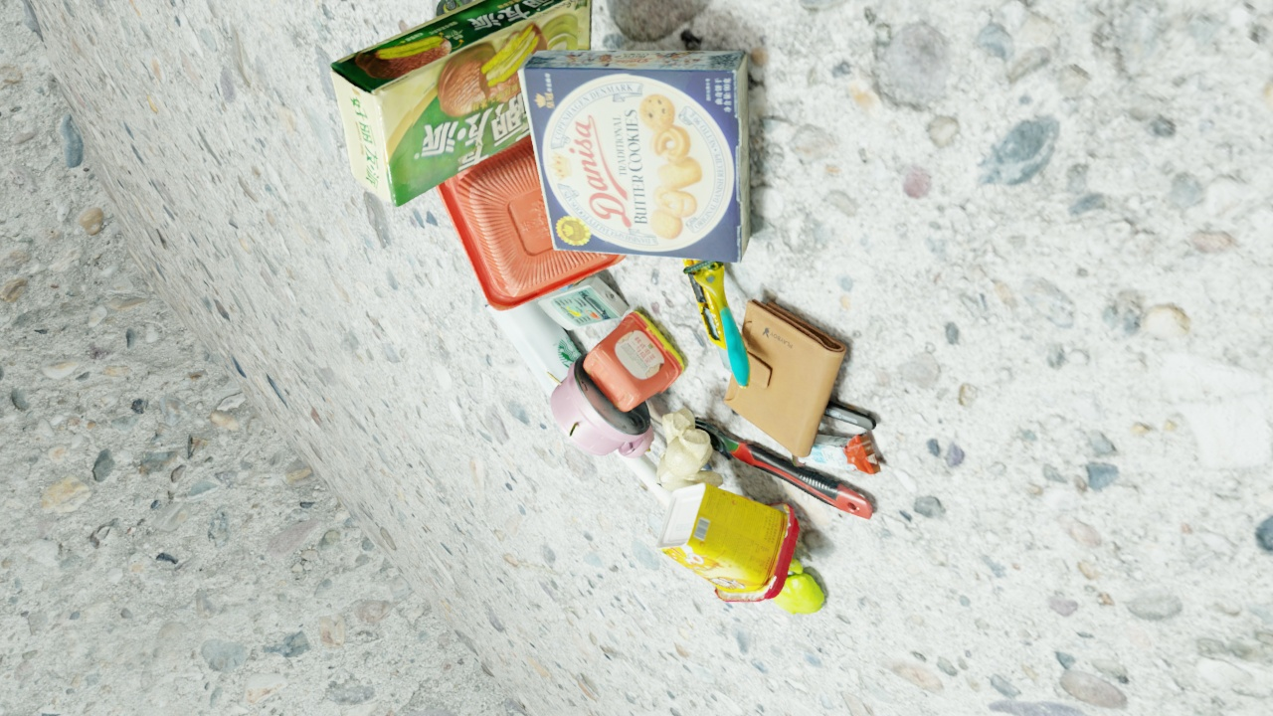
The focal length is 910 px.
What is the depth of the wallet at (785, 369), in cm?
87.1
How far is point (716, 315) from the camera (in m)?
0.849
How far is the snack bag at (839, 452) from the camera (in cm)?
89.7
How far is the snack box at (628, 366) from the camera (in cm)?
102.4
